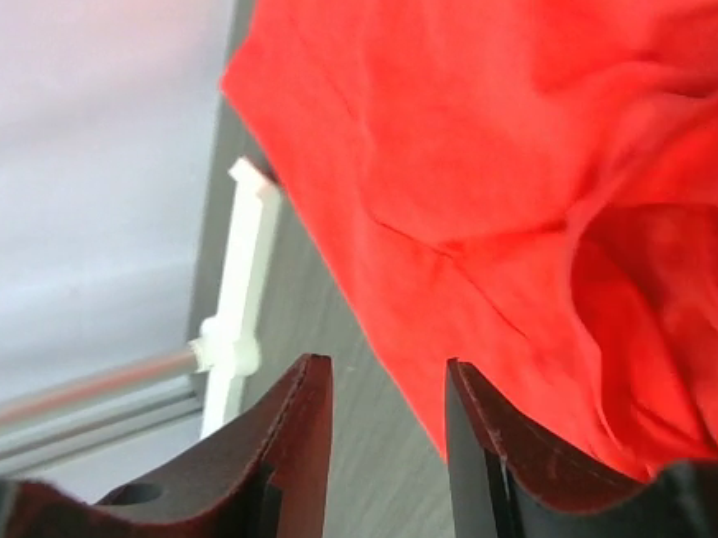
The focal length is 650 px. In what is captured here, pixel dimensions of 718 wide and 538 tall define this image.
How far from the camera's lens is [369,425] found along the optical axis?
42.6 centimetres

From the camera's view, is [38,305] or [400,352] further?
[38,305]

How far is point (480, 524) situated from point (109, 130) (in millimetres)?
465

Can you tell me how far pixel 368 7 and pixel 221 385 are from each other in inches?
14.56

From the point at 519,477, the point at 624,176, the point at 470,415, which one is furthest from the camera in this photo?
the point at 624,176

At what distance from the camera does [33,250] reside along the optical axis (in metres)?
0.52

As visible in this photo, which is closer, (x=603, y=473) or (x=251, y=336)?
(x=603, y=473)

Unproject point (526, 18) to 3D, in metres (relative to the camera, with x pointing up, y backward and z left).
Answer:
(0.095, -0.244, -0.064)

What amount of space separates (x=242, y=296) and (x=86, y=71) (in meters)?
0.19

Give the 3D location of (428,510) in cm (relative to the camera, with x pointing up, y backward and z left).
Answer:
(-14.9, -39.0, -4.3)

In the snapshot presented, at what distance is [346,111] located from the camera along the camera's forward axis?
359mm

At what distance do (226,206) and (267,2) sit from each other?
0.18 meters

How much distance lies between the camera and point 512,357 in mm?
295

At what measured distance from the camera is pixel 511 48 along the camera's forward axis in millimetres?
252

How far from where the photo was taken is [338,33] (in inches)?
13.87

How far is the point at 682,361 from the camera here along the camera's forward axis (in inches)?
8.49

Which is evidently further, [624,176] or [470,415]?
[624,176]

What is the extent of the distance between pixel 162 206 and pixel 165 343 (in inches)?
7.43

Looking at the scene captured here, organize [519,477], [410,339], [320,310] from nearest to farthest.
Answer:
[519,477] < [410,339] < [320,310]

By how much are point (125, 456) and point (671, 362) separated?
0.63m

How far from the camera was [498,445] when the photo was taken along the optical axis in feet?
0.29

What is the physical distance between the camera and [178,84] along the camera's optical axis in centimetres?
48.6

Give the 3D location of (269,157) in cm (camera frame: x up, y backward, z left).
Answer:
(7.5, -44.1, 5.9)
